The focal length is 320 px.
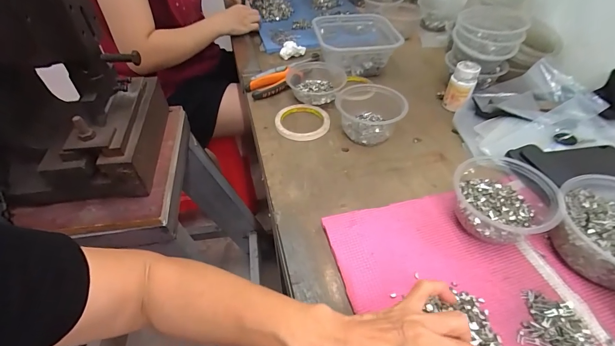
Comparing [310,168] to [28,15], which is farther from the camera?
[310,168]

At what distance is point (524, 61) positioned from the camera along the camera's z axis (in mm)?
619

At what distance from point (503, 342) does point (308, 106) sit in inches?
17.86

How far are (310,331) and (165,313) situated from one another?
0.469 ft

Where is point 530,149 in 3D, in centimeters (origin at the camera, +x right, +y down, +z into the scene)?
(33.7, -3.6, 47.9)

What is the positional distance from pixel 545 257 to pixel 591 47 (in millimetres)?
559

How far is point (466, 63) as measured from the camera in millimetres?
562

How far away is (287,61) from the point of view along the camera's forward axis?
743mm

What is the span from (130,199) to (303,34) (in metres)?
0.57

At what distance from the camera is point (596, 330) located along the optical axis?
1.061 feet

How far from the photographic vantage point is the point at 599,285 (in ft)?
1.15

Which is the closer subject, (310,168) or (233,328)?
(233,328)

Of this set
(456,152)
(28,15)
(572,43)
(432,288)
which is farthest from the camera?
(572,43)

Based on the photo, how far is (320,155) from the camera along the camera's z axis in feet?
1.70

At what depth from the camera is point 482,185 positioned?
41.4cm

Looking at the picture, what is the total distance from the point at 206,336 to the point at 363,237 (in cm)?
20.7

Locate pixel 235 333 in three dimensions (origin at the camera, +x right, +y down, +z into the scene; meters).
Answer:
(-0.063, 0.141, 0.279)

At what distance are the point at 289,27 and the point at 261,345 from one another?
2.495ft

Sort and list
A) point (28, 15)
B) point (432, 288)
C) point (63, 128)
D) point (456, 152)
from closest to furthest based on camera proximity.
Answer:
point (432, 288)
point (28, 15)
point (63, 128)
point (456, 152)

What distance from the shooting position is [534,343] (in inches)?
12.33

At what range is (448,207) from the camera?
0.43m

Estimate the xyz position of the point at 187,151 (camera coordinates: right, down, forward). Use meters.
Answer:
(-0.265, -0.047, 0.703)

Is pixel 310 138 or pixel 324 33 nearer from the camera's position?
pixel 310 138
